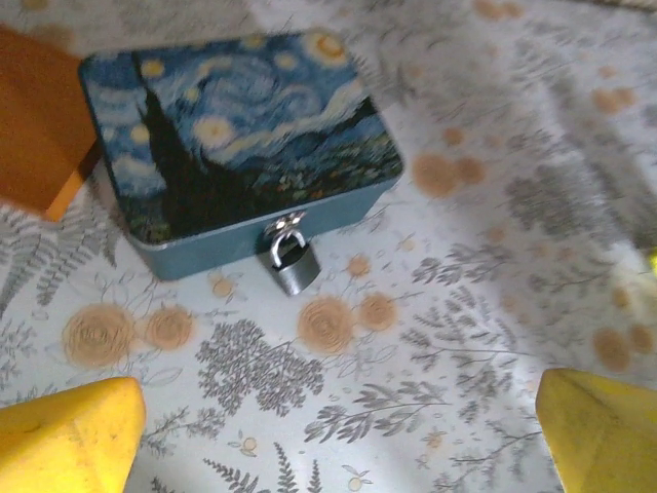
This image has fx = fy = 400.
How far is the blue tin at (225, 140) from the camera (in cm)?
25.3
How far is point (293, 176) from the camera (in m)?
0.241
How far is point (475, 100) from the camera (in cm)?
41.9
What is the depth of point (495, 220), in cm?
36.8
